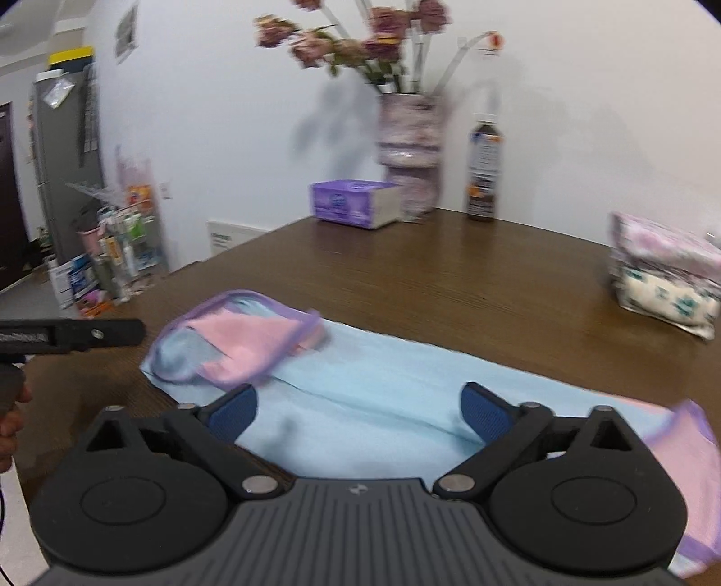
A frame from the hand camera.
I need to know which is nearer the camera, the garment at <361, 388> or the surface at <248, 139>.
The garment at <361, 388> is closest.

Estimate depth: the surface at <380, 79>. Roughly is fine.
Roughly 54 cm.

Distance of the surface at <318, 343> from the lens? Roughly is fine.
27 cm.

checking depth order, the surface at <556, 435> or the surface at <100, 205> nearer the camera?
The surface at <556, 435> is closer to the camera.

